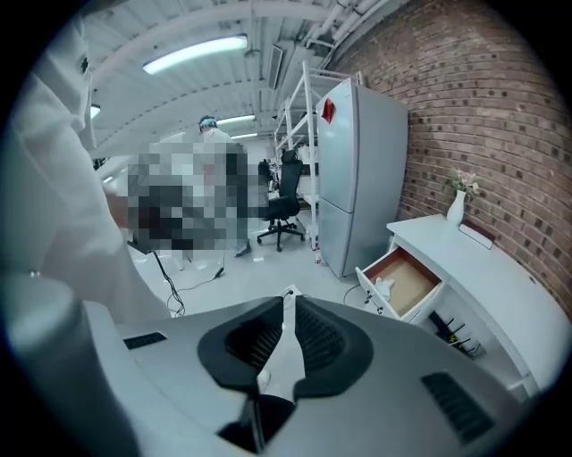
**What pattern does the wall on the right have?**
Rows of bricks

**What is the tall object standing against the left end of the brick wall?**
It is a tall two-door fridge.

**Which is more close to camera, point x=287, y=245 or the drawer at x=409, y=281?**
the drawer at x=409, y=281

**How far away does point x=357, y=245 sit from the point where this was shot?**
1.10 m

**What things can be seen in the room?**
There is a fridge, a black office chair, a white desk with an open drawer, a white vase with flowers, a metal rack, ceiling lights and people in white clothing.

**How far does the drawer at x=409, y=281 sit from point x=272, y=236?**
1.78 m

